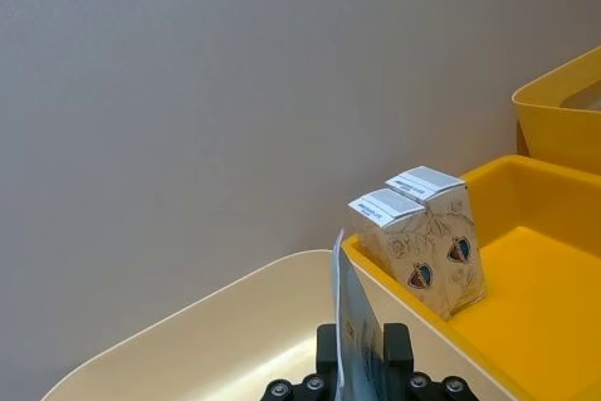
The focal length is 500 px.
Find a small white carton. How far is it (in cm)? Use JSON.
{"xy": [440, 192], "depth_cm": 34.2}
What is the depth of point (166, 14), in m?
0.32
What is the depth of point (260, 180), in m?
0.38
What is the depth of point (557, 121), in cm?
37.2
